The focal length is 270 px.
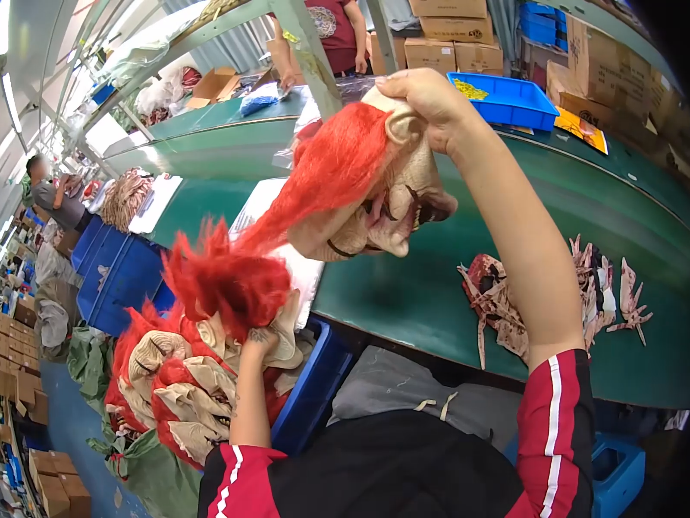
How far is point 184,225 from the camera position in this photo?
0.874 meters

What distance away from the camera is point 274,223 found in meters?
0.304

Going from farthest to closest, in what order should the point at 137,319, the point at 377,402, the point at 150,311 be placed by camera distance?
1. the point at 150,311
2. the point at 137,319
3. the point at 377,402

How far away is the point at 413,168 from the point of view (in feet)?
0.880

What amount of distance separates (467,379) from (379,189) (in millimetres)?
547

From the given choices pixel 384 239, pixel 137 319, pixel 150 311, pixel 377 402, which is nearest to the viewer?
pixel 384 239

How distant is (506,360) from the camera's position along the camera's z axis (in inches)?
17.13

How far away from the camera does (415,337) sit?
1.683ft

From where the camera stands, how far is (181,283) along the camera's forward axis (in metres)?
0.427

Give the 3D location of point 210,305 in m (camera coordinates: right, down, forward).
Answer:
(-0.274, 0.096, 0.489)

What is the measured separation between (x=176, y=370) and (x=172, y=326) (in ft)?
0.586

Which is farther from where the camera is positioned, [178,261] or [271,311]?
[271,311]

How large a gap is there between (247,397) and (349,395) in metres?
0.217

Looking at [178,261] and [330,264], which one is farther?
[330,264]

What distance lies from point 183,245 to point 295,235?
28.8cm

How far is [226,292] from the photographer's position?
19.51 inches

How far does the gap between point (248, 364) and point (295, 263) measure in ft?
0.868

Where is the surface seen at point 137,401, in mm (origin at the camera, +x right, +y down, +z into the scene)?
(-595, 421, 516)

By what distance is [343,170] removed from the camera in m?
0.248

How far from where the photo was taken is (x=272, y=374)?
2.081 ft

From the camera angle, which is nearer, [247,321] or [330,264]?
[247,321]

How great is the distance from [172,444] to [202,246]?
48.1 cm

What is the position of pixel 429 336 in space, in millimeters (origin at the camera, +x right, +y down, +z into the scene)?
(174, 156, 507)
